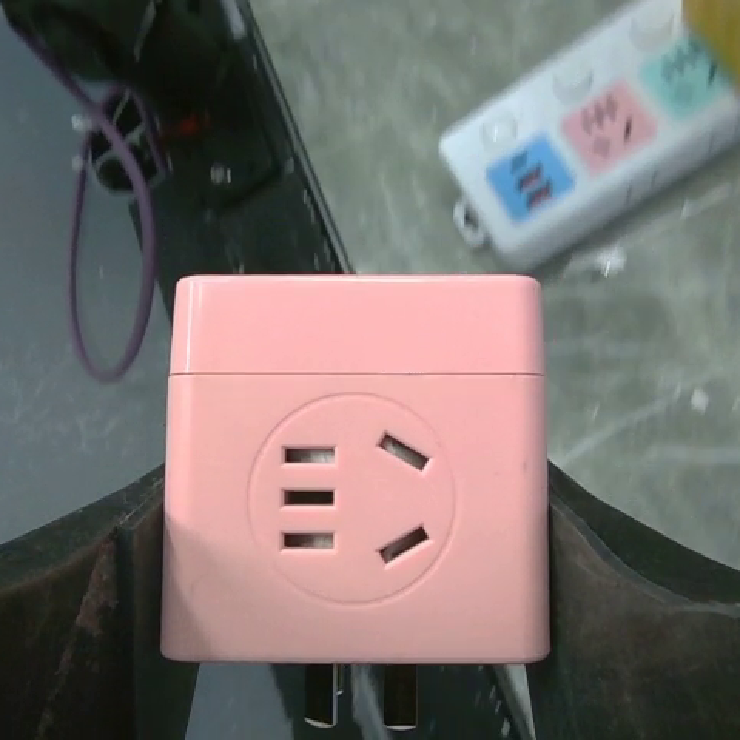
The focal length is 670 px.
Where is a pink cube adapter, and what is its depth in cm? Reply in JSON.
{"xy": [355, 551], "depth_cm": 9.6}
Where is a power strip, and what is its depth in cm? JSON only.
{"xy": [628, 108], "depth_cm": 31.1}
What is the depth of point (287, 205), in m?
0.414
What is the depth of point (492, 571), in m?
0.096
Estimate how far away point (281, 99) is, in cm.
43.6
